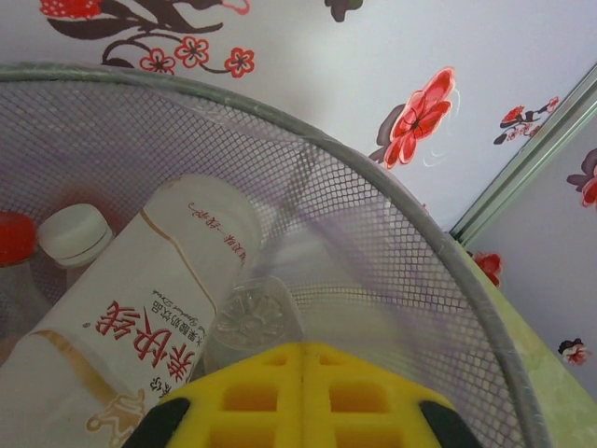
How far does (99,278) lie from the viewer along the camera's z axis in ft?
0.462

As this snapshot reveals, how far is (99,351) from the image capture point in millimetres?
121

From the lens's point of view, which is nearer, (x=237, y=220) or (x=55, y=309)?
(x=55, y=309)

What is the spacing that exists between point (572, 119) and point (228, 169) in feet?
1.697

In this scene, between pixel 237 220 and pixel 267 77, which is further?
pixel 267 77

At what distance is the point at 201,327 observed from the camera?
0.153m

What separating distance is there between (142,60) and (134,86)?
0.050 m

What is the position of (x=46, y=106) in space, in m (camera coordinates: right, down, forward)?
(-0.116, -0.054, 0.167)

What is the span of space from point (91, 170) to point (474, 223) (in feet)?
2.027

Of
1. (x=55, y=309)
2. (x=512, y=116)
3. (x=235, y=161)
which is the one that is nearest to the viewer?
(x=55, y=309)

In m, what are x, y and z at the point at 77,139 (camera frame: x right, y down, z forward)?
(-0.113, -0.043, 0.185)

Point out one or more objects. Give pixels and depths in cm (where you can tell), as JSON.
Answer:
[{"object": "mesh wall", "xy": [401, 233]}, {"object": "red cap", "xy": [11, 238], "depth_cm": 17.1}, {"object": "white cap", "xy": [75, 233], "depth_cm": 18.2}]

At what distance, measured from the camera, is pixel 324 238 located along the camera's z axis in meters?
0.202

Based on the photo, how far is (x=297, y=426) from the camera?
0.056m

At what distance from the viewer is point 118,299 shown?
13.5 centimetres

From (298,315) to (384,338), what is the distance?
2.37 inches

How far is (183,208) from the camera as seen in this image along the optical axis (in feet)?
0.587

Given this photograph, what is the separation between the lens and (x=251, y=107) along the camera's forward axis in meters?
0.192
